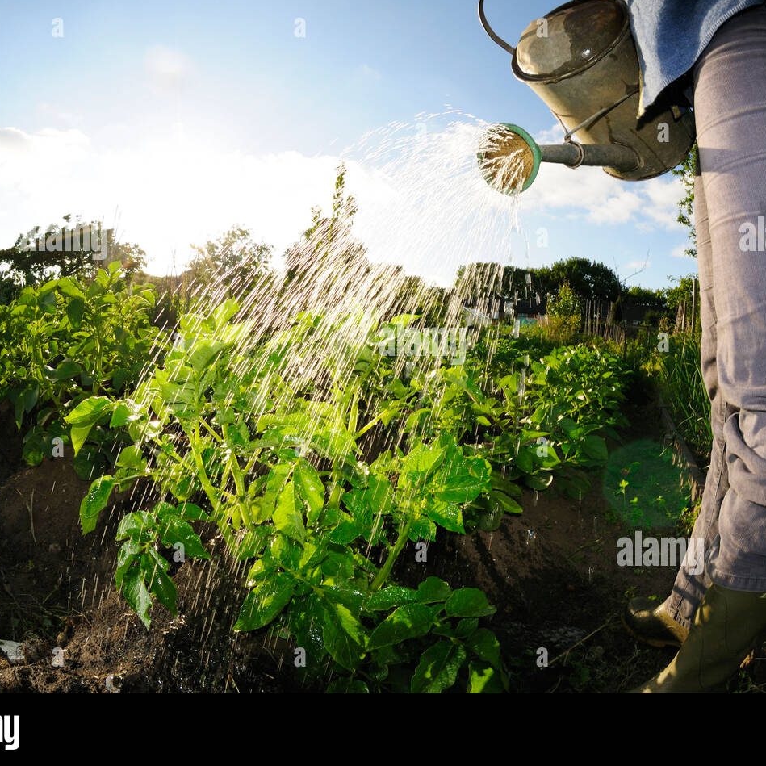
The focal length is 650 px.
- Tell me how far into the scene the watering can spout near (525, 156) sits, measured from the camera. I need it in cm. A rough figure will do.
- 111 centimetres
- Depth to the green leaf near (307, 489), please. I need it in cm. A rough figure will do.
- 88 centimetres
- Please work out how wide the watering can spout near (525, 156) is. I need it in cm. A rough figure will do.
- 10 centimetres
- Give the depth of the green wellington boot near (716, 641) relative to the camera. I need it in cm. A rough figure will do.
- 90 centimetres
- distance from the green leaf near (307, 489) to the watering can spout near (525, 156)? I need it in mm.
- 665 millimetres
